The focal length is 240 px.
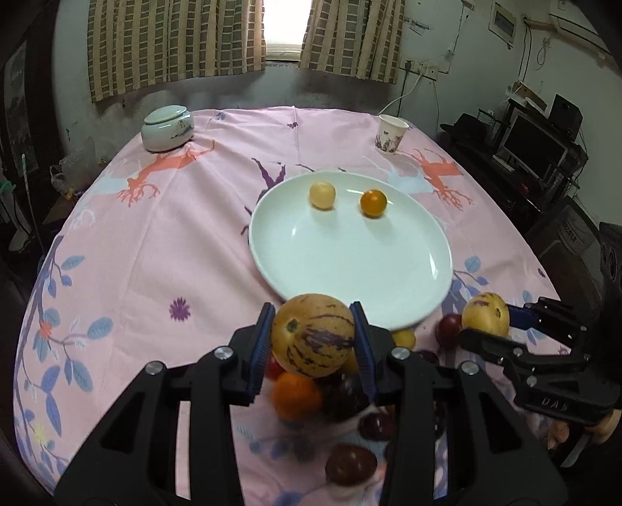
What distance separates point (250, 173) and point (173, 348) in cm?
30.7

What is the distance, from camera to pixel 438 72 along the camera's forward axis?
937 mm

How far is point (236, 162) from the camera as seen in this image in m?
0.416

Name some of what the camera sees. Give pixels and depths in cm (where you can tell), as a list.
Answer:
- monitor [536,152]
- paper cup [392,134]: 46.6 cm
- lidded white jar [167,129]: 41.0 cm
- pale yellow fruit [322,195]: 32.1 cm
- pink patterned cloth [155,233]: 28.1 cm
- white plate [350,265]: 28.0 cm

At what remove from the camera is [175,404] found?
6.1 centimetres

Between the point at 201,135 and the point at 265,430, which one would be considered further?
the point at 201,135

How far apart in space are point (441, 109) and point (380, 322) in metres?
1.444

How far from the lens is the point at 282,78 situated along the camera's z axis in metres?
0.928

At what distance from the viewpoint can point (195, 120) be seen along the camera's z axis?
564 millimetres

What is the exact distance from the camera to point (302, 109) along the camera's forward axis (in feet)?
2.123

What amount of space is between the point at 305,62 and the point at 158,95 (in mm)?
729

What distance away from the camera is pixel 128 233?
274mm

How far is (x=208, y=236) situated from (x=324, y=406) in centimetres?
23.9

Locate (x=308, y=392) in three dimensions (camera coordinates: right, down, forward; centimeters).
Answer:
(-0.2, 10.9, 15.6)

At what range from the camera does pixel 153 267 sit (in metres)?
0.247

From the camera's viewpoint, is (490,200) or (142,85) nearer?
(490,200)

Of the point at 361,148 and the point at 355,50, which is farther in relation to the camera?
the point at 355,50

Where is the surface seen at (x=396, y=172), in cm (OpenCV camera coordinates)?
(17.5, -15.2, 45.2)
